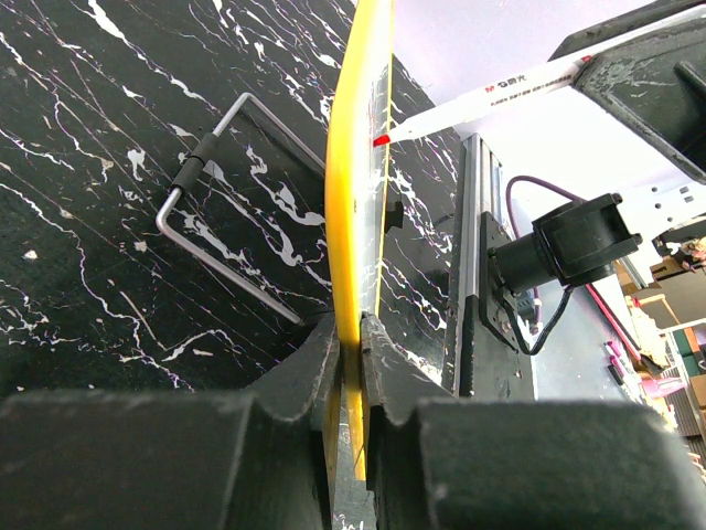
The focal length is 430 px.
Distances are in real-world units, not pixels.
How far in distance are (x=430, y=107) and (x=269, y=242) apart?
1.447 feet

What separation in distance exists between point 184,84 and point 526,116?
0.603 metres

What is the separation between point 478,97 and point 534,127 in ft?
2.152

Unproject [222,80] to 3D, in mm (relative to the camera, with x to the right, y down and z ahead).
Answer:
(-100, -143, 323)

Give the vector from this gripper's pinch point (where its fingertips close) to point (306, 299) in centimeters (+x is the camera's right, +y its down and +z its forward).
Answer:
(-3.2, 0.2, 14.9)

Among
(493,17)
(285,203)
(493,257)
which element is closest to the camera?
(285,203)

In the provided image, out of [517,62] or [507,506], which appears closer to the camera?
[507,506]

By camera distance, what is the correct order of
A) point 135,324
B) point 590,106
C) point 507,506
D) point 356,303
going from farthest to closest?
point 590,106
point 135,324
point 356,303
point 507,506

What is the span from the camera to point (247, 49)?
363 mm

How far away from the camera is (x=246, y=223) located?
285mm

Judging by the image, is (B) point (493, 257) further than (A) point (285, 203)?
Yes

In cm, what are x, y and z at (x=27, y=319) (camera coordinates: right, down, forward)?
(-13.6, 2.1, 17.6)

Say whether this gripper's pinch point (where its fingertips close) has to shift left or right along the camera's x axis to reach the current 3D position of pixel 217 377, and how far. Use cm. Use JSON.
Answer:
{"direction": "left", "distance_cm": 7.1}

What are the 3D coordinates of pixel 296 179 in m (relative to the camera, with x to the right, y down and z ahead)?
(-0.046, -0.071, 0.341)

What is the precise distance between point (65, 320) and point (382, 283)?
23.6cm

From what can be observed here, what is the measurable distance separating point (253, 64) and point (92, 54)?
0.138 meters

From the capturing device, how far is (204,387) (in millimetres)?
220

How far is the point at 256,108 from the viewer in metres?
0.339

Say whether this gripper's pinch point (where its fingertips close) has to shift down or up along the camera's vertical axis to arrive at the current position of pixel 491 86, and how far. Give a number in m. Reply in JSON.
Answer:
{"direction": "up", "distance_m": 0.087}

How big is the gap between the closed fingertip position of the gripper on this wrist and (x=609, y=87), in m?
0.126

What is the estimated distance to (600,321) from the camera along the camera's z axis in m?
0.850

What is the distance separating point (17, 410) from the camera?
0.111 feet

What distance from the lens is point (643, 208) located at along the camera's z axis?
436mm

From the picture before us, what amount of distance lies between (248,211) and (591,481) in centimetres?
28.0

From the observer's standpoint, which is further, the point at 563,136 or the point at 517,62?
the point at 563,136

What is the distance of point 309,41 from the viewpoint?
446 millimetres

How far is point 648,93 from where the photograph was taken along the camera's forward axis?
158 millimetres
